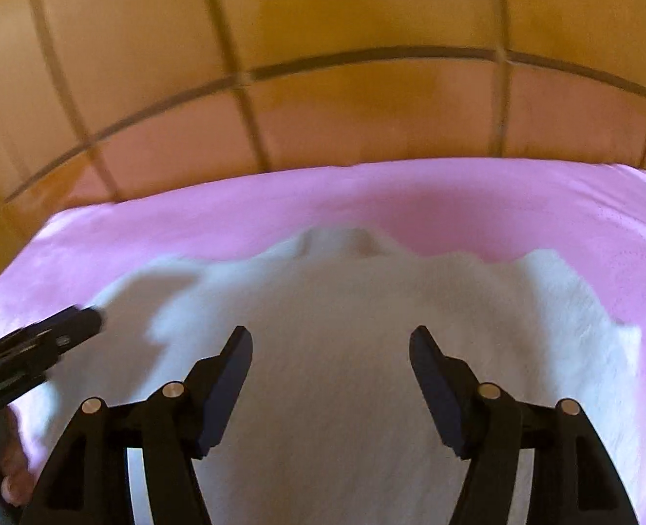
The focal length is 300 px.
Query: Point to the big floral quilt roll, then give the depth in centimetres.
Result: no big floral quilt roll in view
Query: Length of the straight line joining pixel (452,191) and pixel (136,202)?
Result: approx. 51.3 cm
Query: What's the z-distance of pixel (460,65) from the camera?
Result: approx. 32.8 cm
Query: Where in the image can you see the pink bedspread?
Result: (573,204)
